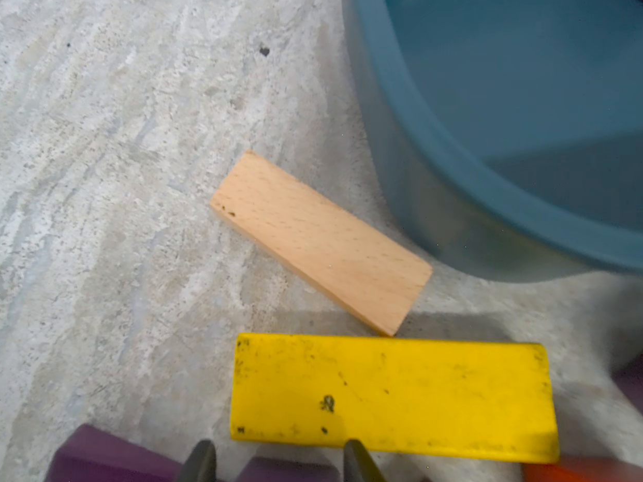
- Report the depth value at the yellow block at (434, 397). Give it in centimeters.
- 9.7 cm from the camera.
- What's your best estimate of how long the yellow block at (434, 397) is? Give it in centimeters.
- It's 8.8 cm long.
